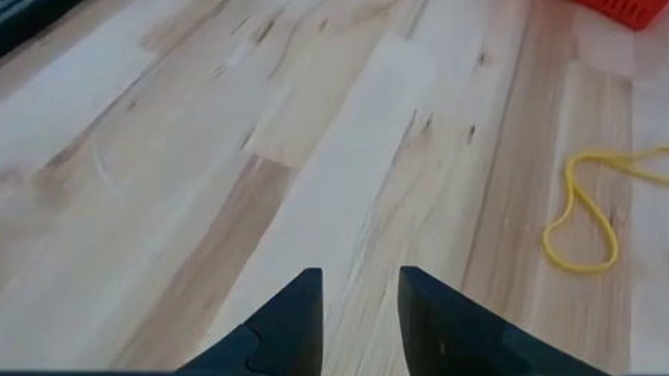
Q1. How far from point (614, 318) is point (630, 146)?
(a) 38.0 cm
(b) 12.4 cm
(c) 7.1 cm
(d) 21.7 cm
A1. b

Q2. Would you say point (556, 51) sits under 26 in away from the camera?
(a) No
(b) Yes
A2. b

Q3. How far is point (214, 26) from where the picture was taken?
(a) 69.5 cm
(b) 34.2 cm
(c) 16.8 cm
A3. b

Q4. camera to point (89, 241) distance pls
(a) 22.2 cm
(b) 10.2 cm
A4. a

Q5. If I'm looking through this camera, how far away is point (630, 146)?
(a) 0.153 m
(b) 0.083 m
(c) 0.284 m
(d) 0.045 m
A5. c

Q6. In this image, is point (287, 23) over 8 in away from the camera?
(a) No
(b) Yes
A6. b

